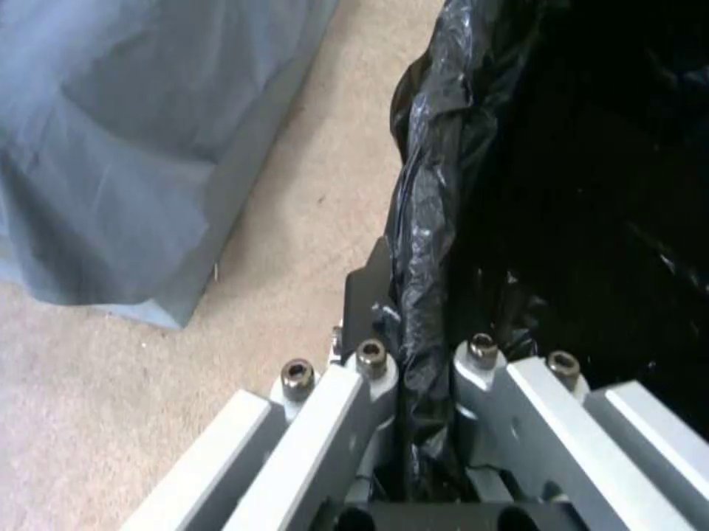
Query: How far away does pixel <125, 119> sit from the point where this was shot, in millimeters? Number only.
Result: 335
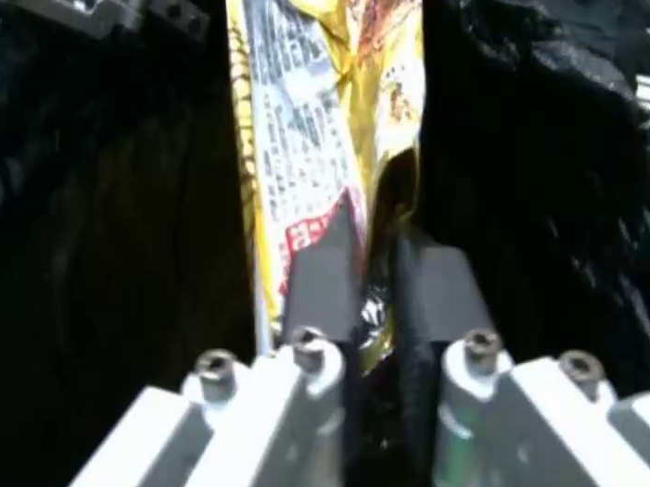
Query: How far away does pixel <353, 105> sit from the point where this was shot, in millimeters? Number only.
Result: 140
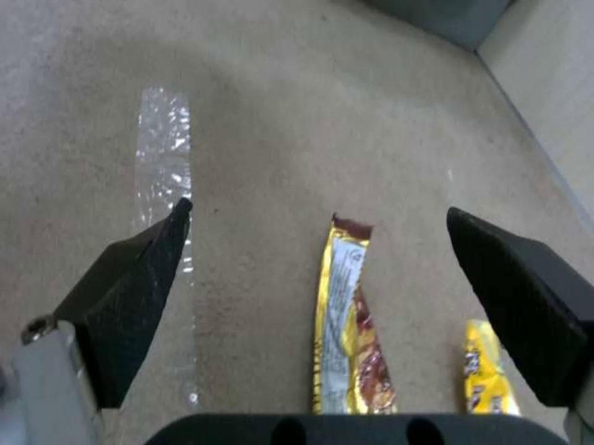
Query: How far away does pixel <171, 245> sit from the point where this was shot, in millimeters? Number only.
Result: 108
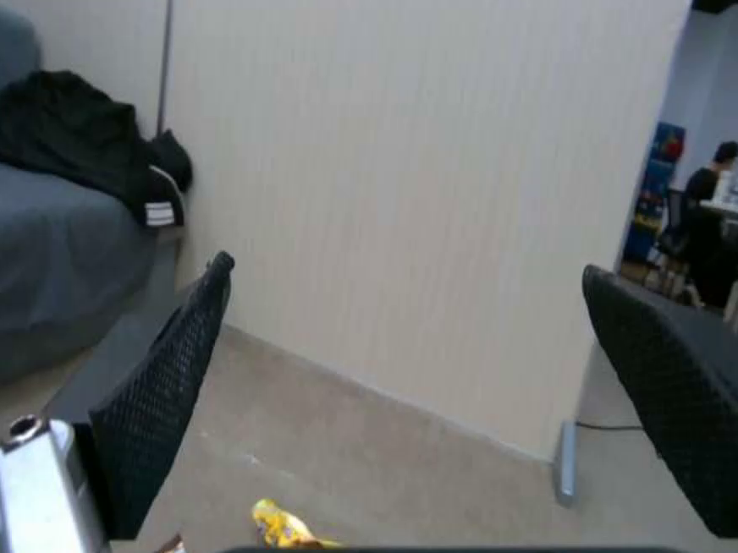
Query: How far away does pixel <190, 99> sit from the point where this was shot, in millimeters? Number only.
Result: 1229
